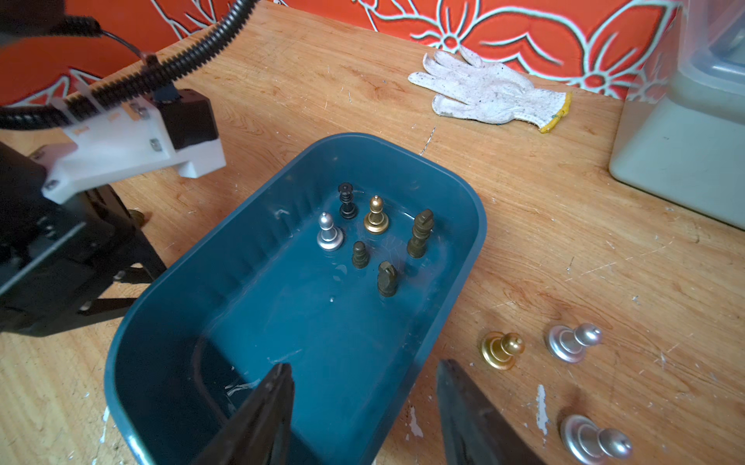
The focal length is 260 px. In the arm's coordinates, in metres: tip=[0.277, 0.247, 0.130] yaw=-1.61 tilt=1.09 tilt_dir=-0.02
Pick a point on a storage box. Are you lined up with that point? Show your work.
Storage box: pixel (322, 322)
Going straight down, the gripper lands at: (370, 402)
Error right in the image ≈ -0.040 m
Error up in the image ≈ 0.052 m
Image right, in the arm's axes = (cos(yaw), sin(yaw)) = (cos(-1.61), sin(-1.61)) = (-0.039, -0.999)
Image up, in the arm's axes = (-sin(yaw), cos(yaw)) = (0.999, -0.039)
Move = error right × image right + error up × image up = -0.040 × (-0.039, -0.999) + 0.052 × (0.999, -0.039) = (0.054, 0.038) m
Goal = tip + move = (0.277, 0.247) + (0.054, 0.038) = (0.331, 0.285) m
Distance to move = √(0.054² + 0.038²) = 0.066 m
Lined up (within 0.02 m)? 0.066 ≥ 0.02, so no
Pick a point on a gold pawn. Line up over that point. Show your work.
Gold pawn: pixel (501, 348)
Going straight down, the gripper lands at: (370, 402)
Error right in the image ≈ 0.091 m
Error up in the image ≈ 0.029 m
Image right, in the arm's axes = (cos(yaw), sin(yaw)) = (cos(-1.61), sin(-1.61)) = (-0.039, -0.999)
Image up, in the arm's axes = (-sin(yaw), cos(yaw)) = (0.999, -0.039)
Move = error right × image right + error up × image up = 0.091 × (-0.039, -0.999) + 0.029 × (0.999, -0.039) = (0.025, -0.092) m
Goal = tip + move = (0.277, 0.247) + (0.025, -0.092) = (0.302, 0.155) m
Distance to move = √(0.025² + (-0.092)²) = 0.095 m
Lined up before moving (within 0.02 m)? 0.095 ≥ 0.02, so no
